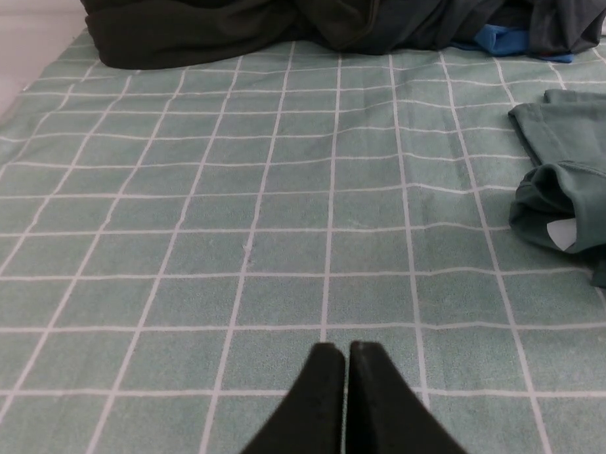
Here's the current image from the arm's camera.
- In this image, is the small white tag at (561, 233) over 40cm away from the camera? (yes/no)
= no
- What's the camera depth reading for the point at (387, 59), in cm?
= 55.0
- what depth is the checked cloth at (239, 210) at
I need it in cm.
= 38.1
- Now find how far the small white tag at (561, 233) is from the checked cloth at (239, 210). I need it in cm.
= 19.3
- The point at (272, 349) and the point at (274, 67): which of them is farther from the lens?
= point at (274, 67)
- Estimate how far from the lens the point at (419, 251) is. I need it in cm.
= 33.7
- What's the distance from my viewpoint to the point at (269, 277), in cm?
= 32.9
